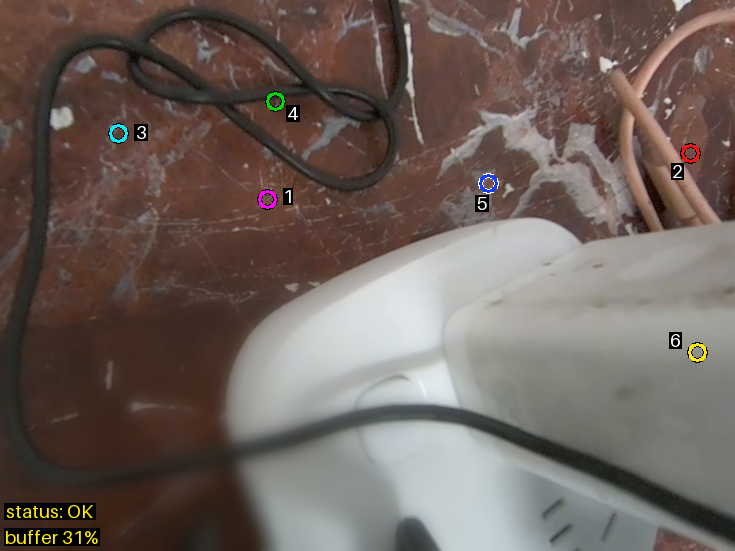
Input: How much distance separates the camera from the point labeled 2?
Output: 8 inches
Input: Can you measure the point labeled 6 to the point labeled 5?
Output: 4 inches
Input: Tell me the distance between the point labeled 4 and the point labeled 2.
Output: 6 inches
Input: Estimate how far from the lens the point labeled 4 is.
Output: 5 inches
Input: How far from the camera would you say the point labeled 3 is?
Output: 4 inches
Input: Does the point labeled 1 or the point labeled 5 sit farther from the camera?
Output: the point labeled 5
